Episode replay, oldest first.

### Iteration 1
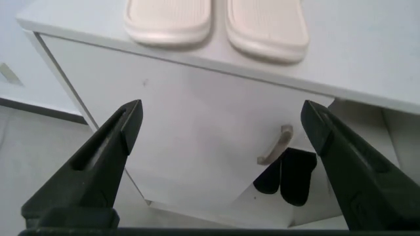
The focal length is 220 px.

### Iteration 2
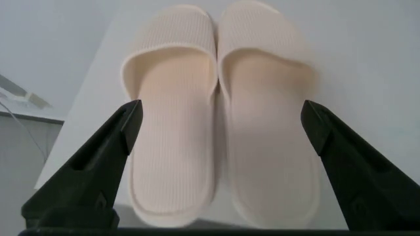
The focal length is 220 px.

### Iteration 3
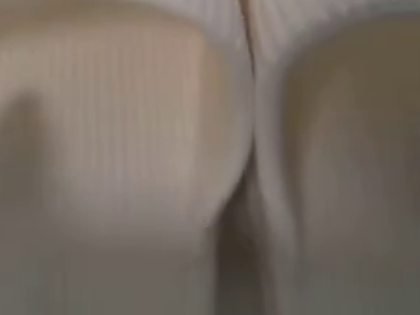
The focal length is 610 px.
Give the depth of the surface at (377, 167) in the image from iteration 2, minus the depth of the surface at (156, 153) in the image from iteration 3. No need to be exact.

-6cm

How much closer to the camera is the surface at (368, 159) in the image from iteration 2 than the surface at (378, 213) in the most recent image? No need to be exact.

5cm

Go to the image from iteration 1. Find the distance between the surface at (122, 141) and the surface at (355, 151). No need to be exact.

approx. 10cm

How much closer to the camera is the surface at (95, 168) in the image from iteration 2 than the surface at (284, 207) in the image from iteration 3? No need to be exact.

6cm

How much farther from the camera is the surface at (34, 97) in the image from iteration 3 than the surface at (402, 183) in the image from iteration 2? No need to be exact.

7cm

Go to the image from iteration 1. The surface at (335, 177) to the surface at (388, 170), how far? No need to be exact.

approx. 2cm

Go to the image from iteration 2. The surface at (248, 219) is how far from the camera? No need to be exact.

approx. 16cm

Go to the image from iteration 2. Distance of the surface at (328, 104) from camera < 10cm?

no

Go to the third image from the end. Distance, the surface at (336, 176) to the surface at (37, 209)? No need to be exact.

approx. 11cm

